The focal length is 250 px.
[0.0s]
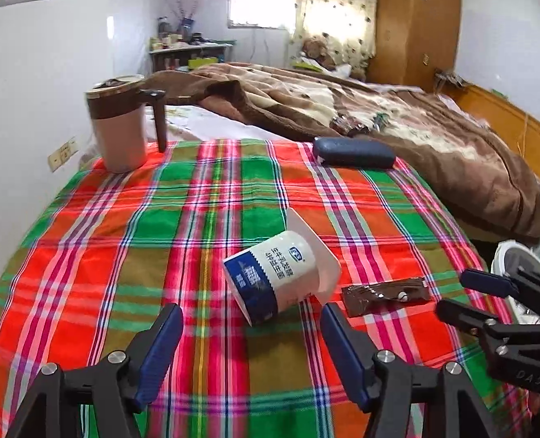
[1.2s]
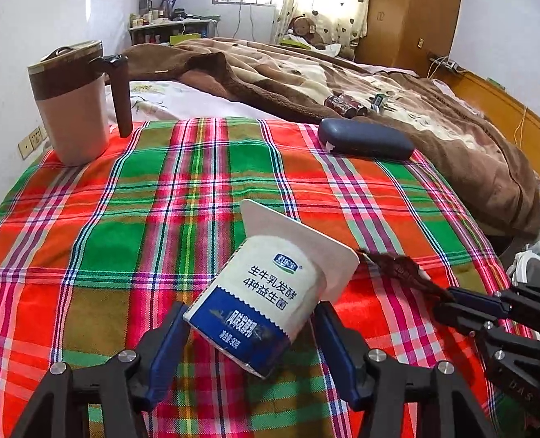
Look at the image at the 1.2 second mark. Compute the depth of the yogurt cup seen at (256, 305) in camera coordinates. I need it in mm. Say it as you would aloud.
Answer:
Eighty-nine millimetres
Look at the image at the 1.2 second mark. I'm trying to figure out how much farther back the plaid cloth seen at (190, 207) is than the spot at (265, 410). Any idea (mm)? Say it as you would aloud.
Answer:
Ninety-one millimetres
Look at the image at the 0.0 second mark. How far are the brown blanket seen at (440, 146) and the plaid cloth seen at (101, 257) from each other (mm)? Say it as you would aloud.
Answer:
One thousand fifty-three millimetres
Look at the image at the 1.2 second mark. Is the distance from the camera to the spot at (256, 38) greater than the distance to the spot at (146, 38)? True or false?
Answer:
True
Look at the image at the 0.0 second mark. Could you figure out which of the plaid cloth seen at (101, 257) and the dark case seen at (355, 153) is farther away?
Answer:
The dark case
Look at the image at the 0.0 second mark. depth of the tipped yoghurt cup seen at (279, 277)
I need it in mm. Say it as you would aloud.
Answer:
One hundred forty-six millimetres
